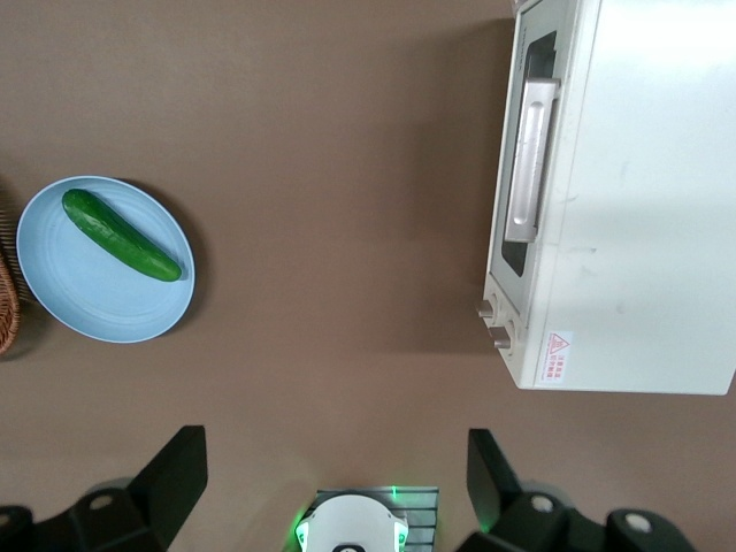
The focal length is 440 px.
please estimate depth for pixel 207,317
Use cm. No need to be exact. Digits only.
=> 62
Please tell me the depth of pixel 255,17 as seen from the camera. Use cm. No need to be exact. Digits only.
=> 50
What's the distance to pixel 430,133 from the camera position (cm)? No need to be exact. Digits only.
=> 54
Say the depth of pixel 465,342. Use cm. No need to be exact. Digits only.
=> 64
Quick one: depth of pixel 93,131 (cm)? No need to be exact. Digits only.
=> 54
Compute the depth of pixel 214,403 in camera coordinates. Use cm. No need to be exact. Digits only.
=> 67
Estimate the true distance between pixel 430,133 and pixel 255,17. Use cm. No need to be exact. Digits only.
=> 24
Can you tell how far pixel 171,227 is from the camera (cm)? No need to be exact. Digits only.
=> 56
